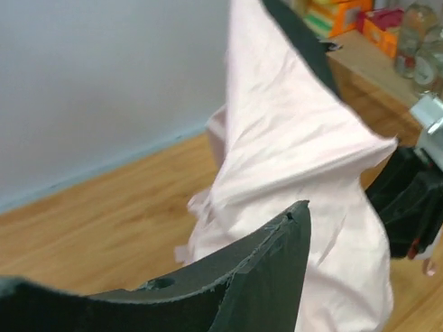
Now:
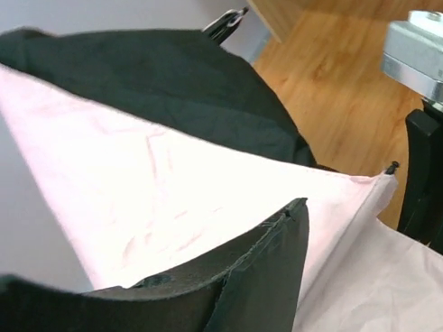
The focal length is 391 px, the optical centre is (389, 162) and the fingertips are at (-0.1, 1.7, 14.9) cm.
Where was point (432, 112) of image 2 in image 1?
[411, 151]
